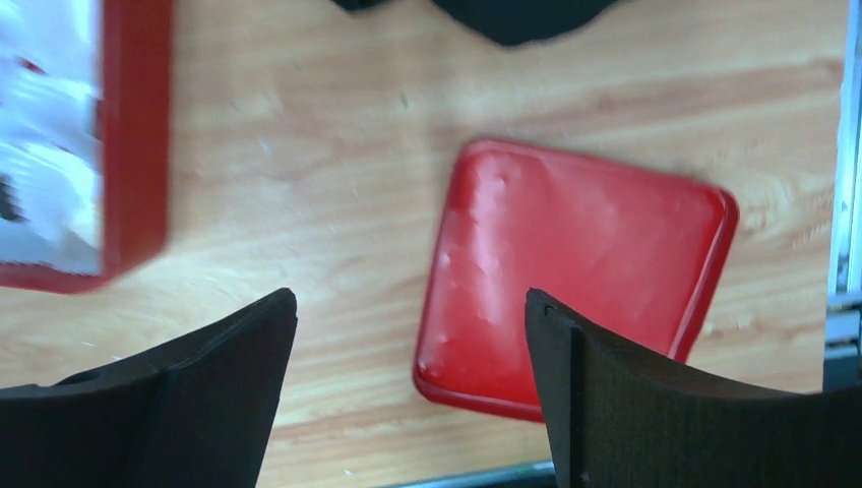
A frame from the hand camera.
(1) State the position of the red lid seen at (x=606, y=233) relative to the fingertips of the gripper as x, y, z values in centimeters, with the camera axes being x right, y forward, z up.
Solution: (12.4, 13.9, 2.5)
